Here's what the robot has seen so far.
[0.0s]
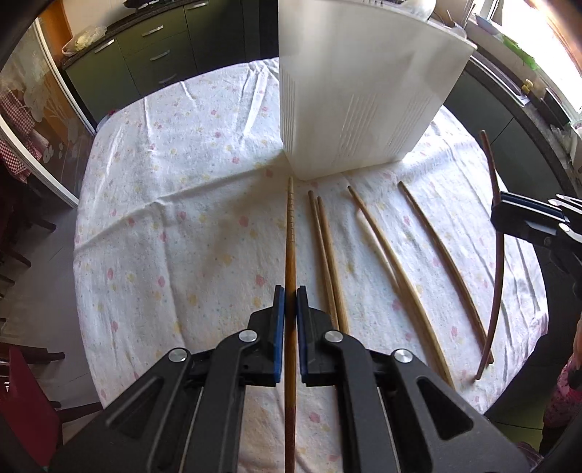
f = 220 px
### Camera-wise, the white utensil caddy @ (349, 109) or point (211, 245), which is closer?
white utensil caddy @ (349, 109)

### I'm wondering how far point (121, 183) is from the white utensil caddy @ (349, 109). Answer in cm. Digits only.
24.3

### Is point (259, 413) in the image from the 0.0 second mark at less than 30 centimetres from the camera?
yep

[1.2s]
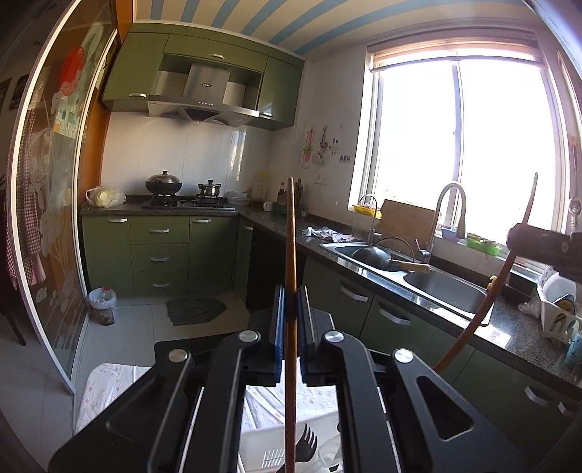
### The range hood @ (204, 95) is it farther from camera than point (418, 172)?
yep

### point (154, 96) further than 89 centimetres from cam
yep

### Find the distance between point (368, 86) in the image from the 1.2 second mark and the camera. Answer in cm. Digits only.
135.4

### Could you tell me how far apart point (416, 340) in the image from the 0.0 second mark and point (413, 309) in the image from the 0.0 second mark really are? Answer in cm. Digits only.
2.7

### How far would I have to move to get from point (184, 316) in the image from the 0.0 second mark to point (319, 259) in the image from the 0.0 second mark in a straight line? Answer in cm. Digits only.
11.6

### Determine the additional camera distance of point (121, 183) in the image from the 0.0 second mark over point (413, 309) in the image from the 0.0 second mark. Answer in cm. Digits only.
3.7

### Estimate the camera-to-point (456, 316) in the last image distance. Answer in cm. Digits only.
49.4

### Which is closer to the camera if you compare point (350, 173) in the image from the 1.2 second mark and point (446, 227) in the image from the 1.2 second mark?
point (446, 227) in the image from the 1.2 second mark

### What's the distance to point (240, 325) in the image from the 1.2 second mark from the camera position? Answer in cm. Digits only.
157.0

